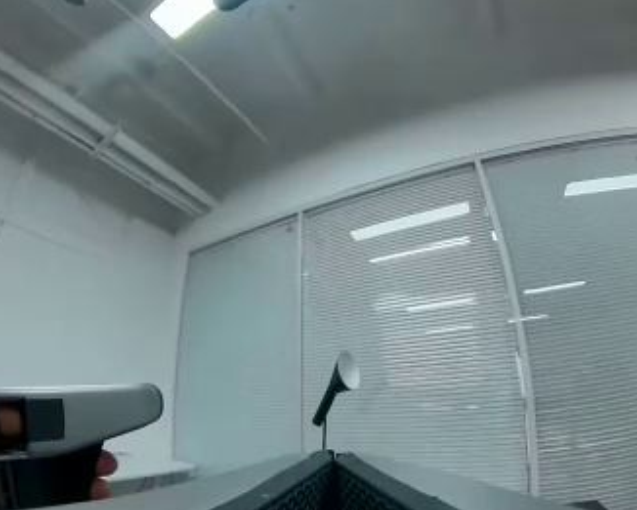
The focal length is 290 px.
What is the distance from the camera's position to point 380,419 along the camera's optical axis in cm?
114.2

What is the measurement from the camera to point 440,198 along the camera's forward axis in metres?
1.43

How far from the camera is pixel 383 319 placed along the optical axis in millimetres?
1321

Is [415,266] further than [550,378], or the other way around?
[415,266]

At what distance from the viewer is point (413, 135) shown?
164.6 cm

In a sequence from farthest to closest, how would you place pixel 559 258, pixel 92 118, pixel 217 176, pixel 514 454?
pixel 217 176 > pixel 92 118 > pixel 559 258 > pixel 514 454

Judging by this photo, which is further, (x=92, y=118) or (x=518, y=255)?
(x=92, y=118)

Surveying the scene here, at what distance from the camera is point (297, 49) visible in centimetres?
198.2

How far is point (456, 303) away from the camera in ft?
3.91

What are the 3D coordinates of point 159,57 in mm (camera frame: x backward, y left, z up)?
(-1858, 1129, 1439)

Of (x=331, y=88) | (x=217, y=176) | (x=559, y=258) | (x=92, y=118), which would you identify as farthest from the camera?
(x=217, y=176)

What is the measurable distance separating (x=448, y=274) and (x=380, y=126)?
1060mm

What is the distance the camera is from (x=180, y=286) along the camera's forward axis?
7.021ft

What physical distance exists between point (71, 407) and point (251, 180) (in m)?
2.19

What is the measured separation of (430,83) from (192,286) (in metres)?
2.13

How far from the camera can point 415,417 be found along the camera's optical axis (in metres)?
1.08

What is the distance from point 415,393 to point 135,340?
1769mm

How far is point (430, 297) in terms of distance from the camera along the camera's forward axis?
1.26m

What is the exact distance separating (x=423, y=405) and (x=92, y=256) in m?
2.15

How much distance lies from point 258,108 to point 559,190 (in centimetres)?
214.7

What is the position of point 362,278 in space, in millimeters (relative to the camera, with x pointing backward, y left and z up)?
(-1460, -219, -115)

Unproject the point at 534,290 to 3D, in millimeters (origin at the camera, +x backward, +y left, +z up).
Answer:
(-1050, -897, -118)

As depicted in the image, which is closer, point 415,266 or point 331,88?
point 415,266
